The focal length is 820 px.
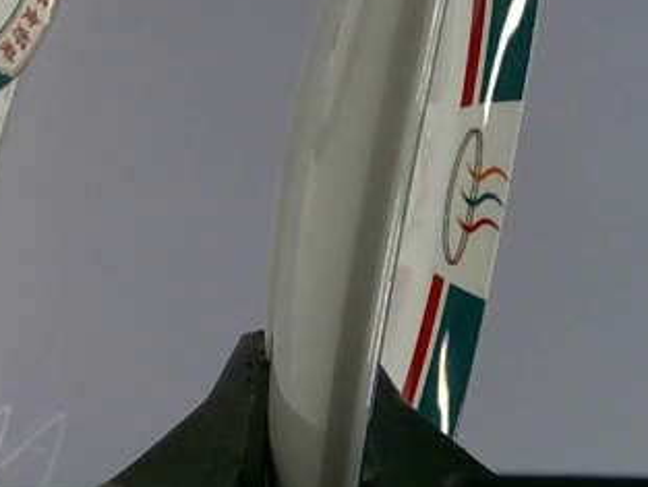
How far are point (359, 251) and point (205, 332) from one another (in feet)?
1.800

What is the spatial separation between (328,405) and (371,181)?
0.026 m

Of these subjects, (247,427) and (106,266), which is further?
(106,266)

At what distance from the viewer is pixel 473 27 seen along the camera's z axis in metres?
0.220

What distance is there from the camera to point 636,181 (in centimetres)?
58.9

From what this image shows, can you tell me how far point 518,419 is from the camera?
1.944 ft

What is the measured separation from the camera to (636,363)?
1.954 feet

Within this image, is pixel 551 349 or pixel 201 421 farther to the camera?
pixel 551 349

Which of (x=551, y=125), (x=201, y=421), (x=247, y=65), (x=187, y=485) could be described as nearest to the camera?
(x=187, y=485)

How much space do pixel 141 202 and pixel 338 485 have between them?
22.33 inches

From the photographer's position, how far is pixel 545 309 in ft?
1.934

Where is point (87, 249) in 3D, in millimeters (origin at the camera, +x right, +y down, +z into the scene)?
(-181, 5, 621)

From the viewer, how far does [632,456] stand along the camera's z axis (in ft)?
1.956

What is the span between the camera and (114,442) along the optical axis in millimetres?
625

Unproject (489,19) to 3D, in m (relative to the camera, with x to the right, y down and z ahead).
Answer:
(0.046, -0.062, 0.224)

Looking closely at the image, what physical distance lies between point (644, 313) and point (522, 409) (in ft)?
0.370

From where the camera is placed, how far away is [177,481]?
80mm

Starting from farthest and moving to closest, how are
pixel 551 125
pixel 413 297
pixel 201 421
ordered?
pixel 551 125 → pixel 413 297 → pixel 201 421

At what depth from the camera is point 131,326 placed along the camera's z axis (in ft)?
2.051

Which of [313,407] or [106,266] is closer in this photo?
[313,407]

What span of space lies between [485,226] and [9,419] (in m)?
0.483

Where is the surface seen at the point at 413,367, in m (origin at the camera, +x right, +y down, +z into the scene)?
(0.025, 0.035, 0.229)

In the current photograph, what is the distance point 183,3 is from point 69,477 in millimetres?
375
